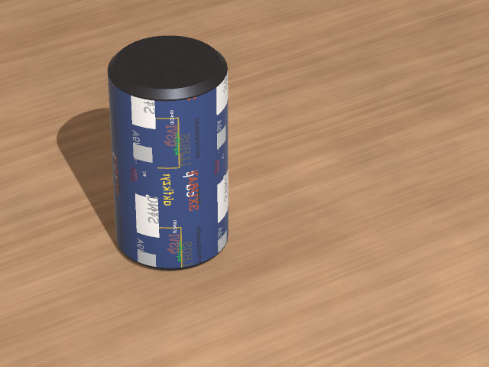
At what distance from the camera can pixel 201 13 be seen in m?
1.23

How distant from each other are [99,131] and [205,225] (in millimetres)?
164

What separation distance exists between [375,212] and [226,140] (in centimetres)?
12.2

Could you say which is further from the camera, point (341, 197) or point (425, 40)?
point (425, 40)

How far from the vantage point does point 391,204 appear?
1036 millimetres

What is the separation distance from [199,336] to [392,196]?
0.18 meters

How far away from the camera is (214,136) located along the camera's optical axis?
3.080ft

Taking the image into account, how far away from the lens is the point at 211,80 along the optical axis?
3.024 feet

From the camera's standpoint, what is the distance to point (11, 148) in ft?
3.56

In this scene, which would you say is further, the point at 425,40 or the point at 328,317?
the point at 425,40

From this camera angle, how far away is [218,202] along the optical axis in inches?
38.09

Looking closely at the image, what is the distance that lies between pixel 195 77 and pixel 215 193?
0.245 ft

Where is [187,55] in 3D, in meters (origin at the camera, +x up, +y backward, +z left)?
(0.071, -0.941, 0.031)

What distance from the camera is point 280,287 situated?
3.178 ft

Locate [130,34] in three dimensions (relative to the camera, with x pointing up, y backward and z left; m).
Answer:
(0.106, -1.207, 0.081)

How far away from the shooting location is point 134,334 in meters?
0.93

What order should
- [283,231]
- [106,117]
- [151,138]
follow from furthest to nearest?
[106,117]
[283,231]
[151,138]

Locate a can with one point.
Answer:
(170,151)
